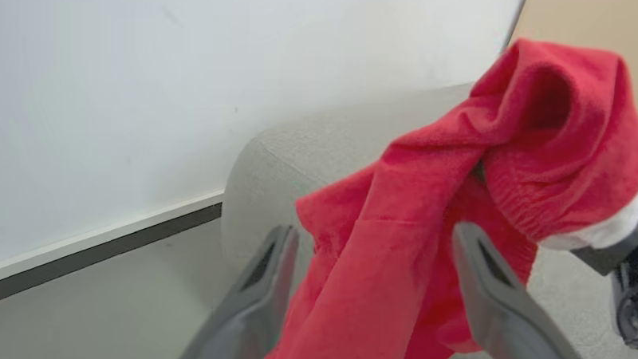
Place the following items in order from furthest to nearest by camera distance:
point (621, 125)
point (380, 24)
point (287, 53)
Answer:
point (380, 24)
point (287, 53)
point (621, 125)

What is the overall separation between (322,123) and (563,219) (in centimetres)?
52.3

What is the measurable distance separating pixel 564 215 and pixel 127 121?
0.707m

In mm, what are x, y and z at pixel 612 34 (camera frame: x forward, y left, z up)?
(1293, -1052, 528)

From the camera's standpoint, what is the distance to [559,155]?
0.385 feet

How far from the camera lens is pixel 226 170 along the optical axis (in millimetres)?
883

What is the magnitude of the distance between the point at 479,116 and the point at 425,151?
0.023 m

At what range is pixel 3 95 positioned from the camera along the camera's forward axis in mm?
557

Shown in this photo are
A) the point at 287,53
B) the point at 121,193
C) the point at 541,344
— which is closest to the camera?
the point at 541,344

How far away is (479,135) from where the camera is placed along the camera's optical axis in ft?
0.424

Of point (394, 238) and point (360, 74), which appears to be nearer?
point (394, 238)

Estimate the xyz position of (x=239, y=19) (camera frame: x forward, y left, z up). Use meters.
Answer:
(0.749, 0.143, 0.293)

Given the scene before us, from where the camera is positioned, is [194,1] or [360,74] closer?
[194,1]

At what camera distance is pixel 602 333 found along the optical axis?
1.203 ft

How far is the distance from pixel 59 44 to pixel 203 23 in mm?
221

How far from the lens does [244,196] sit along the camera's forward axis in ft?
1.816

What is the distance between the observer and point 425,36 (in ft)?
3.988

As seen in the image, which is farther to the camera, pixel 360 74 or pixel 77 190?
pixel 360 74

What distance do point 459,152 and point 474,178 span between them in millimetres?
14

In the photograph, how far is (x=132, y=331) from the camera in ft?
2.152

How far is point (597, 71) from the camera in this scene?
110mm

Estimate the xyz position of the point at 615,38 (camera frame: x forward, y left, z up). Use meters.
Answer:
(1.284, -1.058, 0.511)

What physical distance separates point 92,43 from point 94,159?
18.6 cm
